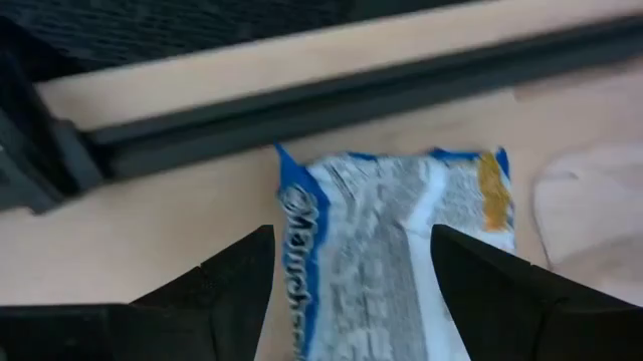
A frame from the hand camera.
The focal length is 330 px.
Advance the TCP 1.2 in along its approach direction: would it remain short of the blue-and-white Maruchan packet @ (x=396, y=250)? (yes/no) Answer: no
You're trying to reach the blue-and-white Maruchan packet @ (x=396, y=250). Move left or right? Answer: right
